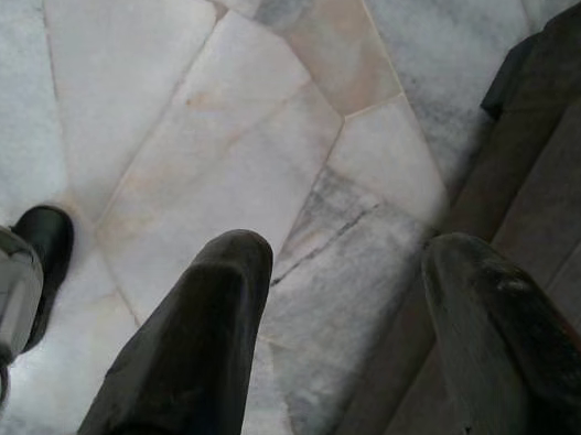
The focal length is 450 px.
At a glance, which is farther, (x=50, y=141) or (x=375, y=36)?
(x=375, y=36)

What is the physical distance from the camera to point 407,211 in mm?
719

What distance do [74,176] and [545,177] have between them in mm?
569

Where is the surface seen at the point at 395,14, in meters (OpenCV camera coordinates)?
(0.162, -0.314, 0.671)

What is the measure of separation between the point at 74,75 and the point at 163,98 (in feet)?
0.36

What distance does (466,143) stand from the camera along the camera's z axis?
735 millimetres

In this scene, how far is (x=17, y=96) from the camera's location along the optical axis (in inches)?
21.82

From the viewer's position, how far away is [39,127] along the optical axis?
56.5 cm

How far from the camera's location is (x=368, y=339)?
2.388 ft

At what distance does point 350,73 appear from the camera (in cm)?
66.4

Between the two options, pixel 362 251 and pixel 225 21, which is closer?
pixel 225 21

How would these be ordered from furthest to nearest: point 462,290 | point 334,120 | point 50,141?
point 334,120, point 50,141, point 462,290

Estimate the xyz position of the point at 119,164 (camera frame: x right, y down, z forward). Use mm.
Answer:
(-228, -71, 595)

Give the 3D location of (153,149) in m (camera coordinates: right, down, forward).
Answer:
(-0.185, -0.093, 0.604)

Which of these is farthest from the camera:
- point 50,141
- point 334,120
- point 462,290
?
point 334,120

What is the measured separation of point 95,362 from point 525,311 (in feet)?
2.16

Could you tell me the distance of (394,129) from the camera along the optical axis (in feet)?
2.28

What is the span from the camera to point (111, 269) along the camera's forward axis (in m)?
0.61

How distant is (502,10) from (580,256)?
0.53m

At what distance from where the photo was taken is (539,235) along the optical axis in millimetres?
419

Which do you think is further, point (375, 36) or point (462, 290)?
point (375, 36)

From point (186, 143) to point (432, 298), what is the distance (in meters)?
0.56

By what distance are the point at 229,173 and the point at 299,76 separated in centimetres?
17.6
